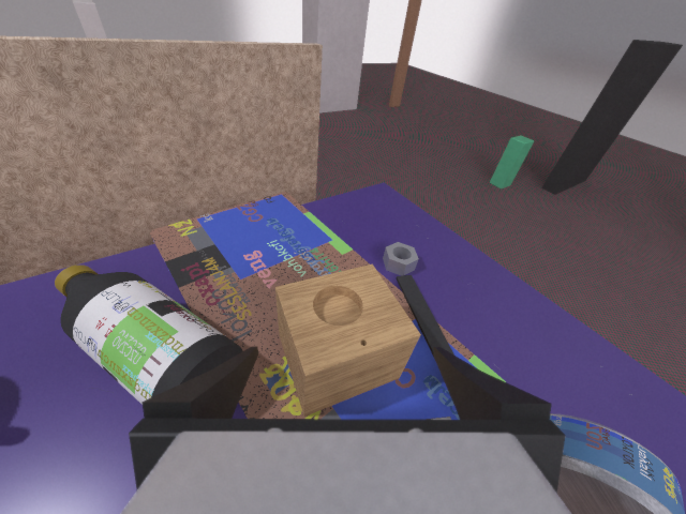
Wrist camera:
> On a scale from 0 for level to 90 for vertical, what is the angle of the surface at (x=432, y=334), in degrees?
1
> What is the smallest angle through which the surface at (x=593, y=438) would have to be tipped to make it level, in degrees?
26
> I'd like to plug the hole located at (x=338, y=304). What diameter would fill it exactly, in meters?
0.040
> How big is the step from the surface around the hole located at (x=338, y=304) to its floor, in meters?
0.012
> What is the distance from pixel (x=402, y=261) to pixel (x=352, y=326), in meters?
0.165
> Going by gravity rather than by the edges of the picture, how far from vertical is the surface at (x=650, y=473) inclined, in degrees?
80
